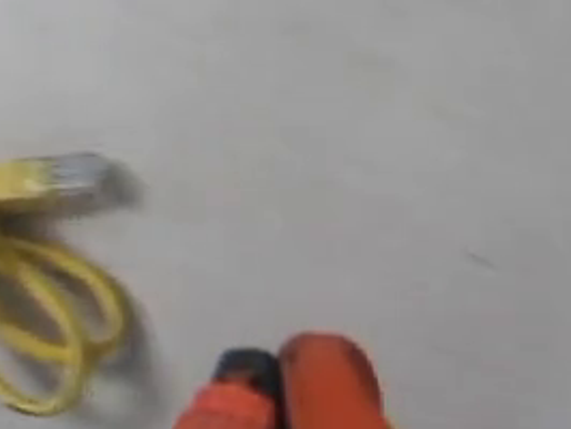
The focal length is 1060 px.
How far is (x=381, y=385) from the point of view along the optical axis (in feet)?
0.865

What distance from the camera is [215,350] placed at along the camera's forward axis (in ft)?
0.889

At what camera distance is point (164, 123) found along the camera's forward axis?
0.273 meters

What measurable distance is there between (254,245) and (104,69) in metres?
0.061

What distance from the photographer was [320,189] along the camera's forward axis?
10.47 inches

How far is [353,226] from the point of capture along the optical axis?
10.41 inches

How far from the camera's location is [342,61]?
0.868ft

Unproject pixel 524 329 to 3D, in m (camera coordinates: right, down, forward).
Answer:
(0.057, 0.027, 0.257)

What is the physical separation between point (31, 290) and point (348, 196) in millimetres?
84

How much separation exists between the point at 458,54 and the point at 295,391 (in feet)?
0.558

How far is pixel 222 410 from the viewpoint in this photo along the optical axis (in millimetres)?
101

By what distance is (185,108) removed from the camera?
0.272m

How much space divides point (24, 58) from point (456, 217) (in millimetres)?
121

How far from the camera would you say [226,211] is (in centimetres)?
27.0

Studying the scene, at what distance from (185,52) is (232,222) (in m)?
0.046

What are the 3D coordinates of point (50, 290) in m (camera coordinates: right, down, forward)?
(-0.059, 0.019, 0.267)

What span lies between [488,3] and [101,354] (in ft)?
0.426

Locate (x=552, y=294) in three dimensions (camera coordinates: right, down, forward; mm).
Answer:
(64, 19, 256)
